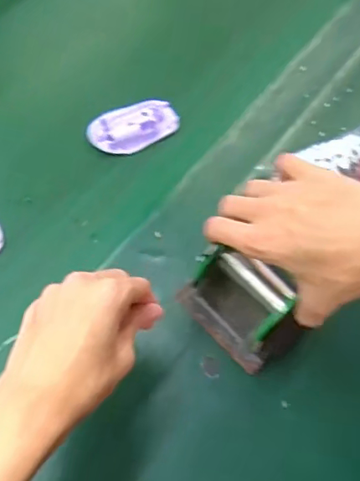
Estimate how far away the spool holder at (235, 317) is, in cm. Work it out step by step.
Opposite edges: (203, 254), (294, 346)
Real span ≈ 10.6 cm
Apparent span = √((294 - 203)² + (346 - 254)²) = 129 px
Focal length ≈ 520 px
Distance from the camera = focal length · real span / apparent span = 520 · 10.6 / 129 = 42.7 cm
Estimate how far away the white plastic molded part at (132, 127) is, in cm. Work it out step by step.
Opposite edges: (89, 143), (177, 113)
Real span ≈ 10.1 cm
Apparent span = √((177 - 89)² + (143 - 113)²) = 93 px
Distance from the camera = focal length · real span / apparent span = 520 · 10.1 / 93 = 56.5 cm
